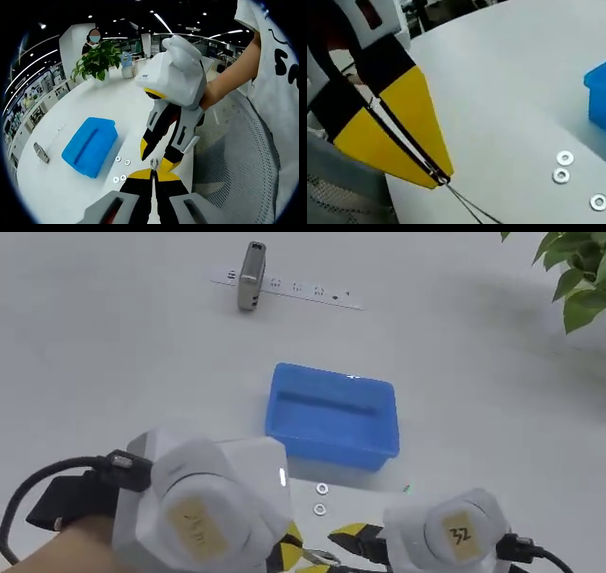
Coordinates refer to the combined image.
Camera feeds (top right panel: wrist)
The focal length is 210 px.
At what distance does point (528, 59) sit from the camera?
0.329 meters

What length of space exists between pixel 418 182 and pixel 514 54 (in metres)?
0.321

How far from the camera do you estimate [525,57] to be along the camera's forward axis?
336 mm

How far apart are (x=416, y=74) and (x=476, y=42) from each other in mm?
393

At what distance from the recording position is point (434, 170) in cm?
9.1

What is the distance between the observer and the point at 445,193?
19.9cm

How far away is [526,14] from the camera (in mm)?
518

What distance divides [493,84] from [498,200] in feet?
0.587

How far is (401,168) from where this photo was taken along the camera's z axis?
0.280ft

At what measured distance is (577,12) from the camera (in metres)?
0.446

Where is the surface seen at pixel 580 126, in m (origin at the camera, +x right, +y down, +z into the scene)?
(0.129, 0.015, 0.195)

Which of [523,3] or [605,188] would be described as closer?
[605,188]

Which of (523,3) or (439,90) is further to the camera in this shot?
(523,3)

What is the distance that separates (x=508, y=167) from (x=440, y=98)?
0.555ft

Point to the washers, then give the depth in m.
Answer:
(566, 158), 0.174 m

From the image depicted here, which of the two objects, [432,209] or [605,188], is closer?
[605,188]

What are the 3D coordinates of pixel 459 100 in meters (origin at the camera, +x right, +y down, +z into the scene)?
(0.004, -0.016, 0.304)

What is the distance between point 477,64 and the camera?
1.216ft
